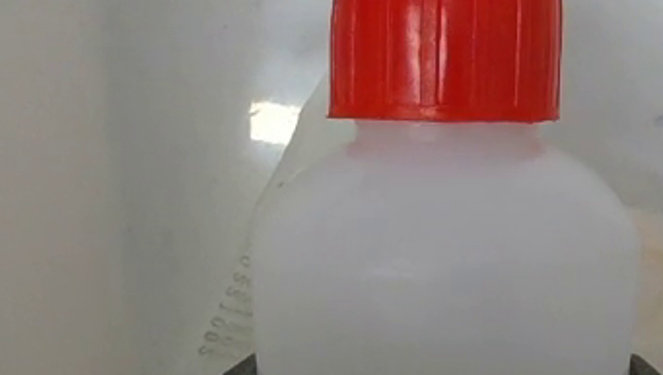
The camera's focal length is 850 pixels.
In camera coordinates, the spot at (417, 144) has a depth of 113 mm.
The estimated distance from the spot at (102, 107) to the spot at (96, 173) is 15 mm.
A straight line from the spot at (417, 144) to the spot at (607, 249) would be 30 mm long.
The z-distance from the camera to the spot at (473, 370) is 106 mm.
